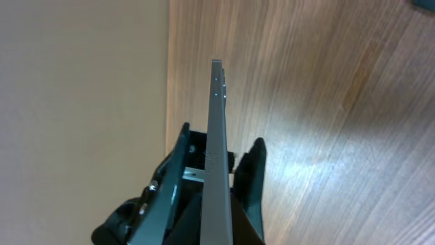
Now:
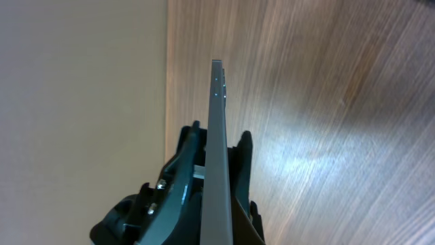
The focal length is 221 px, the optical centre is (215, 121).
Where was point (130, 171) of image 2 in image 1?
[131, 176]
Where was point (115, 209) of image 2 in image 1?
[116, 212]
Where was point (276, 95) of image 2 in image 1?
[276, 100]
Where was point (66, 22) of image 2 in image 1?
[69, 28]
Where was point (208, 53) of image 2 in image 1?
[208, 58]
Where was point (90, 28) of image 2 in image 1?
[92, 34]
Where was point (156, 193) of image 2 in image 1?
moved
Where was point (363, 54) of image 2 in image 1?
[362, 60]
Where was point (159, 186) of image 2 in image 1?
moved
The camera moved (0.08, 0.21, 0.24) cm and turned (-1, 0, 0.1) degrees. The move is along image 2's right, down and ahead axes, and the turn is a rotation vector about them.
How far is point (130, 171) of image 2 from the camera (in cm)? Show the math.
Match in image 1: (131, 176)
Lens distortion: small
Corrected for the turn = (131, 176) rotated by (1, 0, -0.1) degrees = (131, 172)
Shift in x = 131 − 130 = 1 px, too small to triangulate
Estimated depth ≈ 59.5 cm
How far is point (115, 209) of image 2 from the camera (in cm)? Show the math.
Match in image 1: (116, 212)
Lens distortion: small
Corrected for the turn = (116, 212) rotated by (1, 0, -0.1) degrees = (117, 208)
Shift in x = 117 − 115 = 2 px, too small to triangulate
Estimated depth ≈ 24.1 cm
